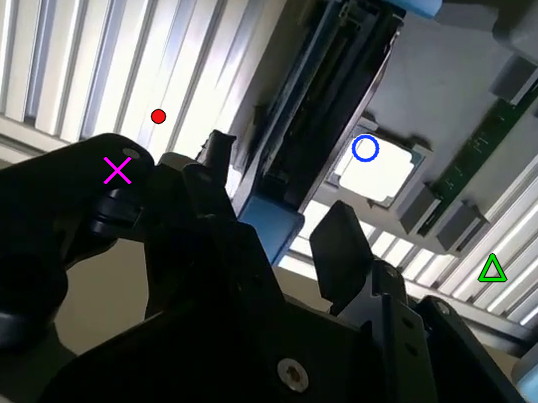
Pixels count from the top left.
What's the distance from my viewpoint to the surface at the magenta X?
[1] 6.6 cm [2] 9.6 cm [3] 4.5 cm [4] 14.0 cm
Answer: [2] 9.6 cm
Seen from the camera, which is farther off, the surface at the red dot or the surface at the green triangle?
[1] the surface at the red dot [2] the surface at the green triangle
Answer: [2] the surface at the green triangle
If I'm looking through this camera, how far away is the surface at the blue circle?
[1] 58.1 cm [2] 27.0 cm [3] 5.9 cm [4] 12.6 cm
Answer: [2] 27.0 cm
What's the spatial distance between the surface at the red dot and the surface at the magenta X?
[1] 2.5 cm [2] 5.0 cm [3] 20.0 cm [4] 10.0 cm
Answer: [3] 20.0 cm
